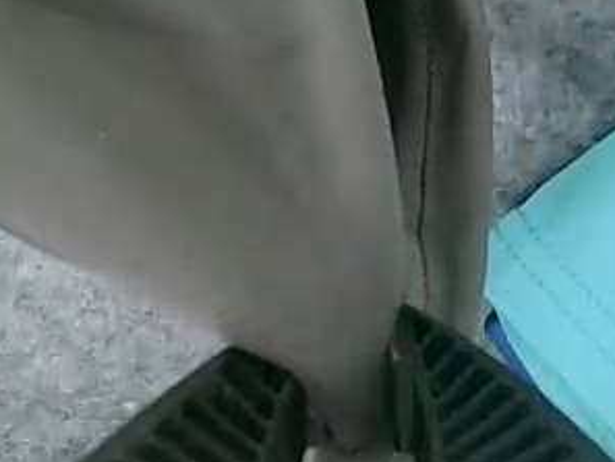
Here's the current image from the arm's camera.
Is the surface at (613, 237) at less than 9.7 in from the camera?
yes
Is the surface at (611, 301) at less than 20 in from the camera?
yes
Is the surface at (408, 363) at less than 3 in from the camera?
no
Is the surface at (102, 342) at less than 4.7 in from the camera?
no
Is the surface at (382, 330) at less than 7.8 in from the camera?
yes
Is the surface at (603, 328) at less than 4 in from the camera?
no
